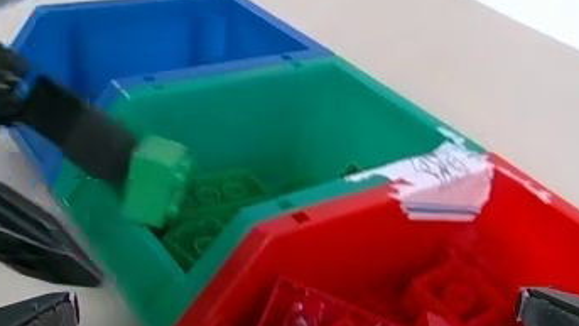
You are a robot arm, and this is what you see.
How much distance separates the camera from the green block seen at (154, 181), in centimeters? 27.0 cm
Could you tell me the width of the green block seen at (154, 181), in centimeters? 2.4 cm
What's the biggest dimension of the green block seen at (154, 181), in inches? 1.4 in
